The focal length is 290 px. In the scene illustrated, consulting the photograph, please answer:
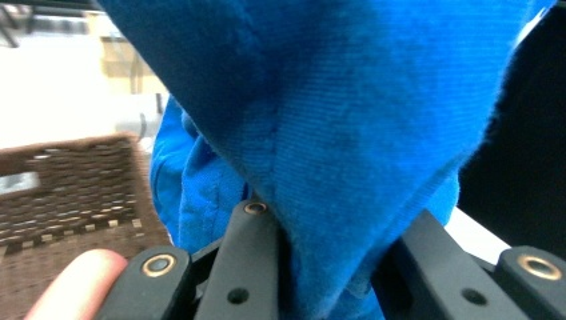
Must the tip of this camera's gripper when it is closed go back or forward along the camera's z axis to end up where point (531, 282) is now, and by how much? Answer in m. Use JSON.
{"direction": "back", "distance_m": 0.060}

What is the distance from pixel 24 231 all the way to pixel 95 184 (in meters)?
0.080

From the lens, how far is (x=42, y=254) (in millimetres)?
295

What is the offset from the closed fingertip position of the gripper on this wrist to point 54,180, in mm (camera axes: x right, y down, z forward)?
(-235, 14, 170)

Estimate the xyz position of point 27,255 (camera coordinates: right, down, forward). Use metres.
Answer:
(-0.258, 0.097, 0.291)

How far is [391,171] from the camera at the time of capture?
0.169 feet

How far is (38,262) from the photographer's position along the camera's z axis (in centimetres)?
28.7

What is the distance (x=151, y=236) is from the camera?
0.330m

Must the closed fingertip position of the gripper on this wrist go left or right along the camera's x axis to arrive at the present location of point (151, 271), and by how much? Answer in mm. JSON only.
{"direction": "left", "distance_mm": 37}

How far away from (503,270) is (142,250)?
33.5cm

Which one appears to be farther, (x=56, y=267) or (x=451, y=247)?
(x=56, y=267)

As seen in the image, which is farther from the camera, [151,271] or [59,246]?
[59,246]

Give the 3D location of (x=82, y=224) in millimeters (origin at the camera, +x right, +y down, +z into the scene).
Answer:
(-223, 73, 320)

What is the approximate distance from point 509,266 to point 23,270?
0.380 meters

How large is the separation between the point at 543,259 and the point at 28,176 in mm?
358

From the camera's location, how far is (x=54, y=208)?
296mm

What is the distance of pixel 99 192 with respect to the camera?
312mm

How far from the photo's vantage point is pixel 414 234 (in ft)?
0.213

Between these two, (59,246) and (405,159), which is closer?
(405,159)

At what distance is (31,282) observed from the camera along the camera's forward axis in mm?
271

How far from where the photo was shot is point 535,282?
2.08 inches

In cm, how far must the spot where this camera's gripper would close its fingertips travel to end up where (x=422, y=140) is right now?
6.5

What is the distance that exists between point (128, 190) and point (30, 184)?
86 mm

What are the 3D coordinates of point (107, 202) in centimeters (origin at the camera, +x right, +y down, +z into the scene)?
(-19.6, 4.8, 32.3)
